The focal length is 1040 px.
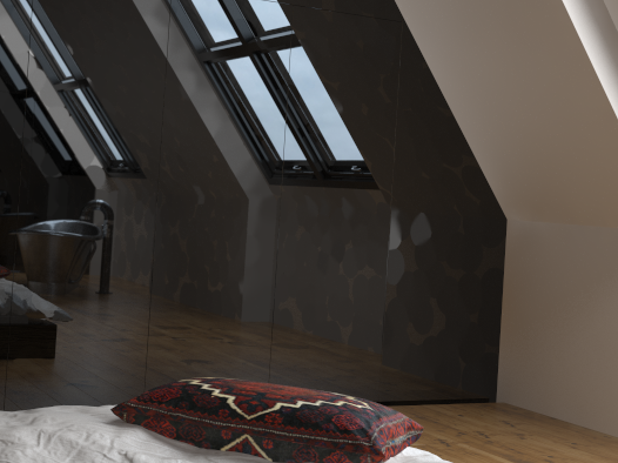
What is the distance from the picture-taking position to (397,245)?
5555 millimetres

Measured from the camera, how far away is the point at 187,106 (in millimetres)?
4884

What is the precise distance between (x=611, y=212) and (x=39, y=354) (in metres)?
2.81

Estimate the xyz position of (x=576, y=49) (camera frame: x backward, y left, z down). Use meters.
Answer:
(-4.70, -1.18, -0.81)

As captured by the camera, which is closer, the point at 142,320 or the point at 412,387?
the point at 142,320

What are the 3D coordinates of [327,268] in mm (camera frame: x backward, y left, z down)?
(-5340, -89, 186)

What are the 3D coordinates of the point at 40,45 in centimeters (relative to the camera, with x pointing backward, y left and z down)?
(-450, 119, -82)

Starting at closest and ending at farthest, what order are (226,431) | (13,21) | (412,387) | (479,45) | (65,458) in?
(65,458) → (226,431) → (13,21) → (479,45) → (412,387)

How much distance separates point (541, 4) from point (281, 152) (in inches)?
55.1

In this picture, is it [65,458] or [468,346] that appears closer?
[65,458]

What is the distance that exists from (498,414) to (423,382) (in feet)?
1.36

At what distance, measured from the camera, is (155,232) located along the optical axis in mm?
4842

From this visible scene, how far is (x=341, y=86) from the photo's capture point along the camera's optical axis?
5.32 meters

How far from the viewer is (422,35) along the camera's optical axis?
547 centimetres

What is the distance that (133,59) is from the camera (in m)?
4.73

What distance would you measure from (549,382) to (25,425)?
3609mm

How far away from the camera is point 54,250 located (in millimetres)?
4595

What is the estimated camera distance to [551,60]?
4.86 m

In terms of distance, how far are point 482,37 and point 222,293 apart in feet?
5.81

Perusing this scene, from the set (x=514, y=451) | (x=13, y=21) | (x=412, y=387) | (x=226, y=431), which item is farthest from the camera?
(x=412, y=387)

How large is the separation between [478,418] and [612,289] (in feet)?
3.01

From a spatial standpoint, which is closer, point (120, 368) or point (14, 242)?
point (14, 242)

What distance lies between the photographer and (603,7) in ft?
15.4
